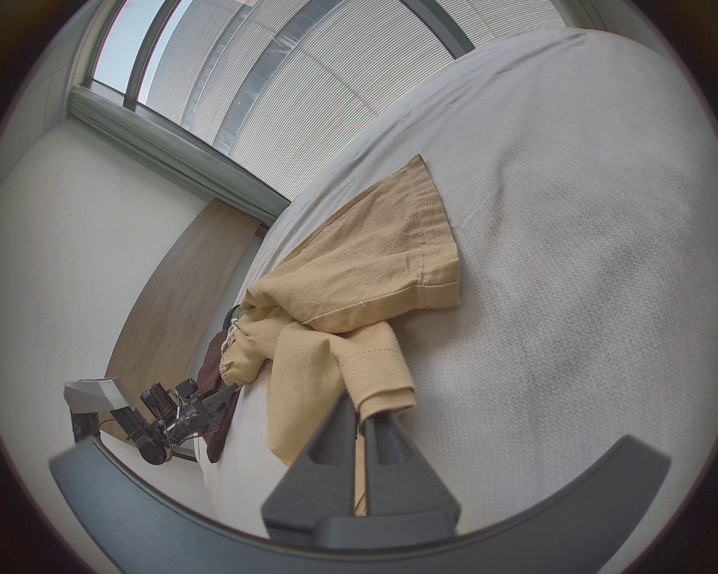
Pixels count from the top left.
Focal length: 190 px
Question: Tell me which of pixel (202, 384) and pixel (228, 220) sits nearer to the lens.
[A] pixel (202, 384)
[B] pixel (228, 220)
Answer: [A] pixel (202, 384)

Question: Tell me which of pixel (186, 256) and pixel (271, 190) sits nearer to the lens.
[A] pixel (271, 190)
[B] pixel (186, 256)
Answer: [B] pixel (186, 256)

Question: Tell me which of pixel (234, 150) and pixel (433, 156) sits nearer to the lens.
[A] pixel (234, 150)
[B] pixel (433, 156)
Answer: [B] pixel (433, 156)

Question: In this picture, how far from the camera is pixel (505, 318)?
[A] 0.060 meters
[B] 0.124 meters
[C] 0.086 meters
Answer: [C] 0.086 meters

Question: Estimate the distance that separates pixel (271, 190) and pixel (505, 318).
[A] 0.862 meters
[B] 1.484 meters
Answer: [B] 1.484 meters

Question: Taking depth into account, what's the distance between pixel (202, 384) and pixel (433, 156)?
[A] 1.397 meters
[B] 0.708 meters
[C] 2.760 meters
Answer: [B] 0.708 meters

